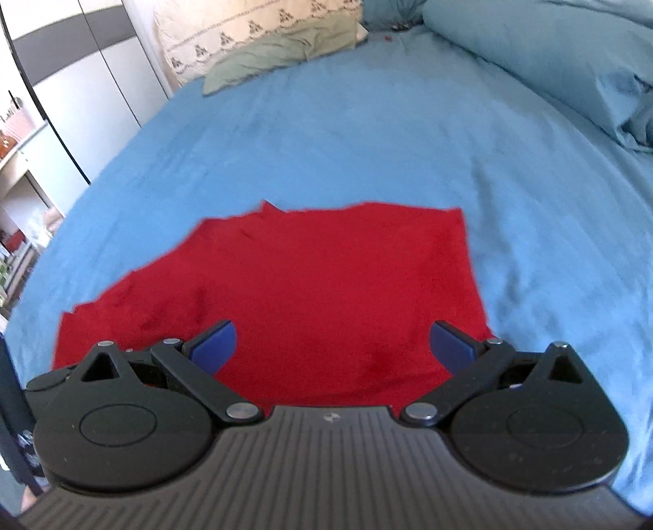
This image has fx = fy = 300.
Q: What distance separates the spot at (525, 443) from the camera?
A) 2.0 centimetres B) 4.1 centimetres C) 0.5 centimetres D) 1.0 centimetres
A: B) 4.1 centimetres
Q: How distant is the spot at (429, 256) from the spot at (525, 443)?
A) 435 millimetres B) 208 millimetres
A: B) 208 millimetres
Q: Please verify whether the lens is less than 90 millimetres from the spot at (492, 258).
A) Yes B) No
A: B) No
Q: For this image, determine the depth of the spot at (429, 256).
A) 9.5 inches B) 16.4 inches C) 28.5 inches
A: A) 9.5 inches
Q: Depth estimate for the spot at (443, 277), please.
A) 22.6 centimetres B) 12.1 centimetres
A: A) 22.6 centimetres
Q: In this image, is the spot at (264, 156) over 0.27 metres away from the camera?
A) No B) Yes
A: B) Yes
